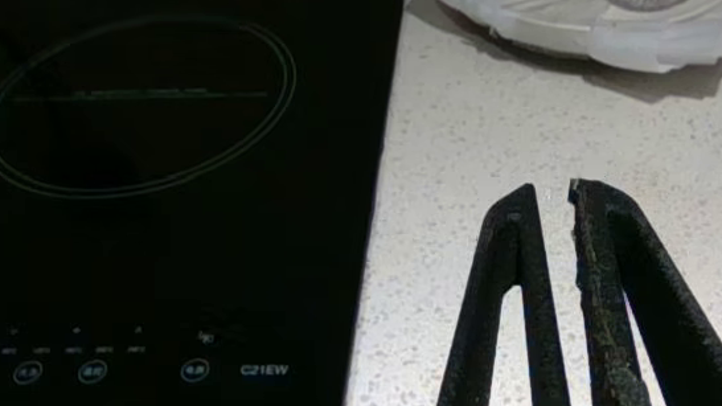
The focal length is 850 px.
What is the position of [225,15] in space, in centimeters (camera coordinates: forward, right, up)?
(61.7, -9.2, 12.9)

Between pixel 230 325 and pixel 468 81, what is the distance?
0.221 metres

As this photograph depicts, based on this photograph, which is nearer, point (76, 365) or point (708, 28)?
point (76, 365)

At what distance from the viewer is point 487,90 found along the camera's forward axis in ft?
1.720

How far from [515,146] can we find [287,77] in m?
0.158

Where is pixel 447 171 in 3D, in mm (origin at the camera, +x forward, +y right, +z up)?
(476, 49, 17)

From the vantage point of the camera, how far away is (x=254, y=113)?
53.2 centimetres

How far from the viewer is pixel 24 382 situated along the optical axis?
406mm

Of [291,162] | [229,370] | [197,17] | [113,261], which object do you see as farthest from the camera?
[197,17]

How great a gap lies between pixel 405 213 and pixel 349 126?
8.1 cm

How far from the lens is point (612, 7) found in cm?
52.7

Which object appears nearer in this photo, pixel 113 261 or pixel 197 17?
pixel 113 261

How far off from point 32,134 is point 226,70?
11.9cm

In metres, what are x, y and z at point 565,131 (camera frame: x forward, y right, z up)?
(0.488, 0.119, 0.042)

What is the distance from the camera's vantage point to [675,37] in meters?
0.470

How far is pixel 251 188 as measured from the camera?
48.2 centimetres

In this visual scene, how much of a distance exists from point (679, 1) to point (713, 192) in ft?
0.483

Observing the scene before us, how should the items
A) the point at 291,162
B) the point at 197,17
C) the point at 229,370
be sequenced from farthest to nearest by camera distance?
the point at 197,17
the point at 291,162
the point at 229,370

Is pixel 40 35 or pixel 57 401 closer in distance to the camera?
pixel 57 401

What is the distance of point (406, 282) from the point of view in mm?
421

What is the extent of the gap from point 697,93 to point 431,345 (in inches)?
9.59

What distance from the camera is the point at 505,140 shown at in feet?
1.604

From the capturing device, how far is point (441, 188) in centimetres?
46.6
